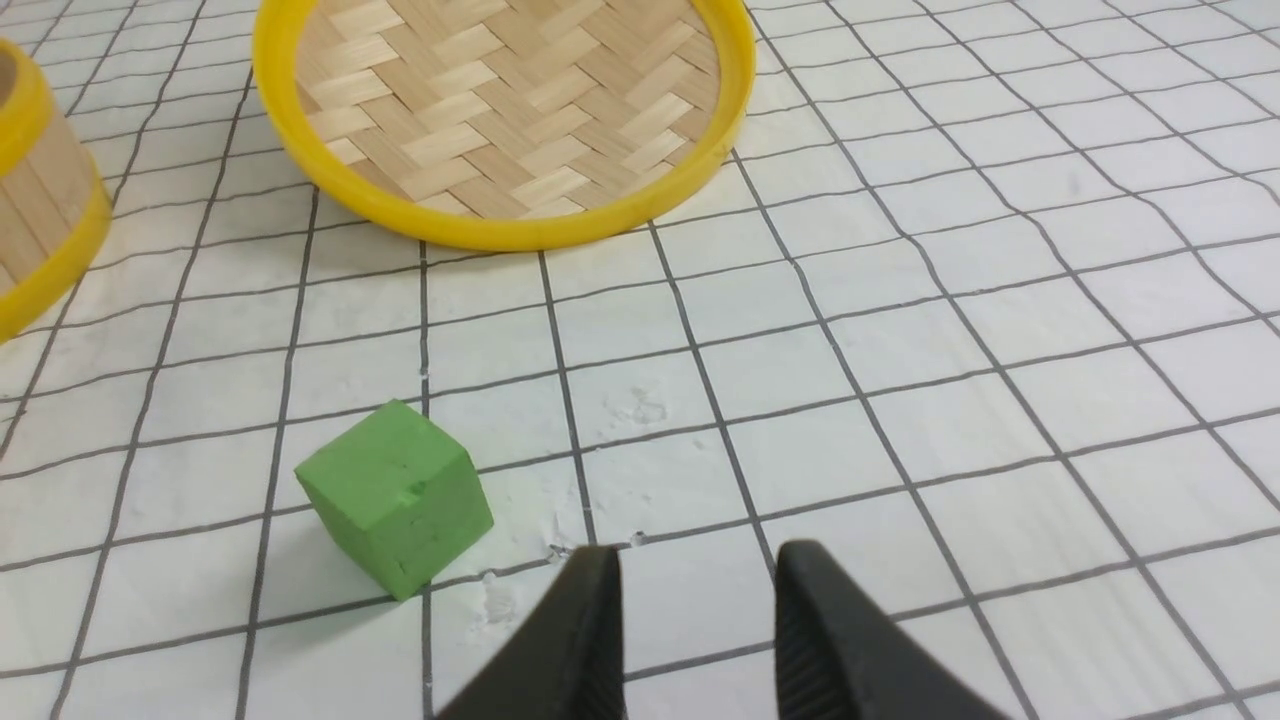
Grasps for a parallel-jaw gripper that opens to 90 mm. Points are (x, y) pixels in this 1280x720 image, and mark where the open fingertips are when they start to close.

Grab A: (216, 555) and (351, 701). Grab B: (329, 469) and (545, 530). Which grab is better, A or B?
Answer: B

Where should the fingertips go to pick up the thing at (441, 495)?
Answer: [[276, 497], [499, 613]]

